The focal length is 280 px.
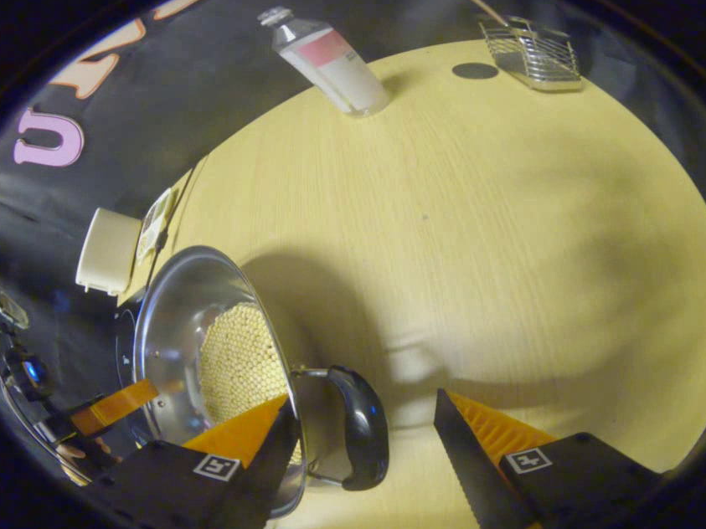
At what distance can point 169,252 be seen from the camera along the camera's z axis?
0.417 m

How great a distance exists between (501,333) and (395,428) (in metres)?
0.106

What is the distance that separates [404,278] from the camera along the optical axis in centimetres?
18.8

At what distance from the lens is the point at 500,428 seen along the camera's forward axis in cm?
8.0

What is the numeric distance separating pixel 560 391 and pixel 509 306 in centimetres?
7.5

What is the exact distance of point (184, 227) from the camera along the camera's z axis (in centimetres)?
40.8

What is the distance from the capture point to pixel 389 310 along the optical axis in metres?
0.187

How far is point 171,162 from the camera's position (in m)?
0.449

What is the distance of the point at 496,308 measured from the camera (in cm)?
15.1

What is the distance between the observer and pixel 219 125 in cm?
39.8

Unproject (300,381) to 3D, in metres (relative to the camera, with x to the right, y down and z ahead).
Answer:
(-0.030, 0.073, 0.134)

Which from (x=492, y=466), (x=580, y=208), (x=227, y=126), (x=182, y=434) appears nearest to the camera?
(x=492, y=466)

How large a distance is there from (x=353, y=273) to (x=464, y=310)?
90 mm

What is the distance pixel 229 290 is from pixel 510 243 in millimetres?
256

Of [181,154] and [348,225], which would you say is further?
[181,154]

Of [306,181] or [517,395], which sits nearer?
[517,395]

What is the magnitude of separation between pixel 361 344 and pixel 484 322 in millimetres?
89

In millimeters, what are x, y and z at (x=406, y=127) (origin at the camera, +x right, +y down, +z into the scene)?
(51, -155, 231)

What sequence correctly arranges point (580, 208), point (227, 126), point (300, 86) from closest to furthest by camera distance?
point (580, 208), point (300, 86), point (227, 126)

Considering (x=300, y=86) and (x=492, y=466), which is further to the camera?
(x=300, y=86)

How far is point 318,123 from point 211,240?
0.752 feet

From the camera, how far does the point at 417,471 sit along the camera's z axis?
0.135 metres

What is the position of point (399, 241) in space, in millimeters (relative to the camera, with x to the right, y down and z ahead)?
(34, -20, 199)
